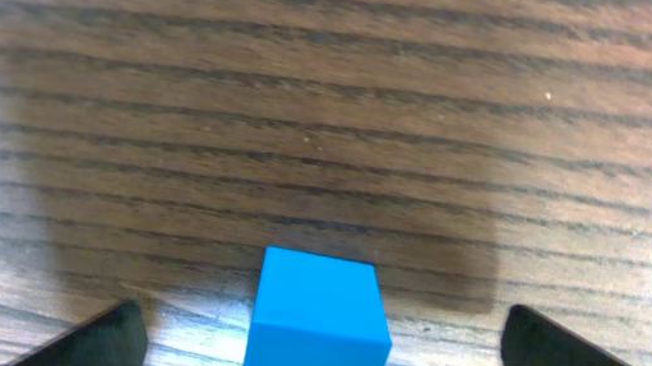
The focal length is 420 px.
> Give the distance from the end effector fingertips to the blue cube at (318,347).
0.022 meters
